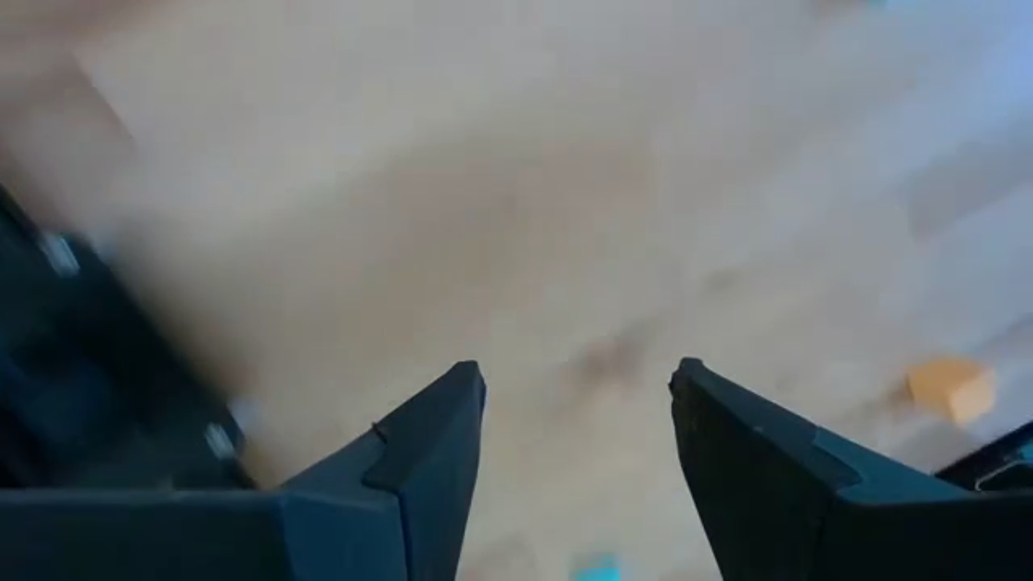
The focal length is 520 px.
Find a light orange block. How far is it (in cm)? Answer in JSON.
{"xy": [948, 381], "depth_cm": 34.1}
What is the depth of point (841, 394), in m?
0.361
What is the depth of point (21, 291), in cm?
20.2
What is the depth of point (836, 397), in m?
0.361
